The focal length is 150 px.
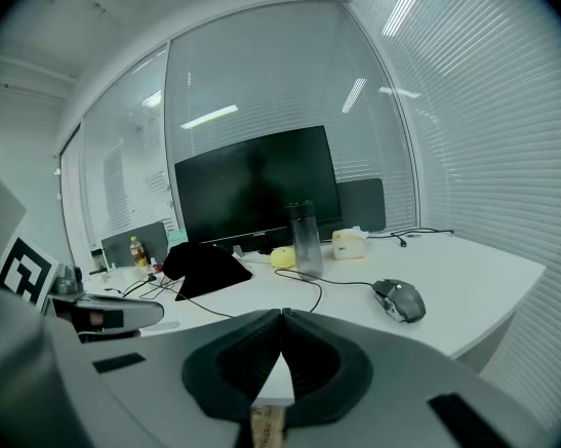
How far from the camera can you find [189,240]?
58.3 centimetres

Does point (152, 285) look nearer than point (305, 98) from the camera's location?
Yes

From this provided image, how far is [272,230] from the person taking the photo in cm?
56.0

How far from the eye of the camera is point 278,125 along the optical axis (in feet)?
2.170

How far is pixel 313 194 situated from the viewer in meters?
0.540

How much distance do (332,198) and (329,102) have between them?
1.642ft

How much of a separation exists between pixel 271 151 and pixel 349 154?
36.9cm

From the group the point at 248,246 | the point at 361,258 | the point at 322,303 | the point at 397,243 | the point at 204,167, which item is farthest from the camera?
the point at 248,246

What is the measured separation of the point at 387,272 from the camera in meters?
0.330

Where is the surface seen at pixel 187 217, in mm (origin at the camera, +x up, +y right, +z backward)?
(29, -377, -574)

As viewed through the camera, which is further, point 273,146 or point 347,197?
point 347,197

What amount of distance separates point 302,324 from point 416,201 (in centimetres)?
87.9

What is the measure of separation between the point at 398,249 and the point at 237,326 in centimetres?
55.2

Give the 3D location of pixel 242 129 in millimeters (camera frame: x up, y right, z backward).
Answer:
(453, -179, -676)

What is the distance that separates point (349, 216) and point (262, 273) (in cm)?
43.0

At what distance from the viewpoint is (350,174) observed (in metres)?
0.660

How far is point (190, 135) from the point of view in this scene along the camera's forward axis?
699 millimetres

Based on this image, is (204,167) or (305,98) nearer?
(204,167)

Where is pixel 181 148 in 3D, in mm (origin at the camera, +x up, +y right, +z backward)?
(414, -528, -711)

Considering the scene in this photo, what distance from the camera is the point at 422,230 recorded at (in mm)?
561

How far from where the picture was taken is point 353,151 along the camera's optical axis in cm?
64.6

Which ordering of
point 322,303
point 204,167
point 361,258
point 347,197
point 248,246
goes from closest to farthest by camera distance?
1. point 322,303
2. point 361,258
3. point 204,167
4. point 347,197
5. point 248,246

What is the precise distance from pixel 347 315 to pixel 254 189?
1.555ft
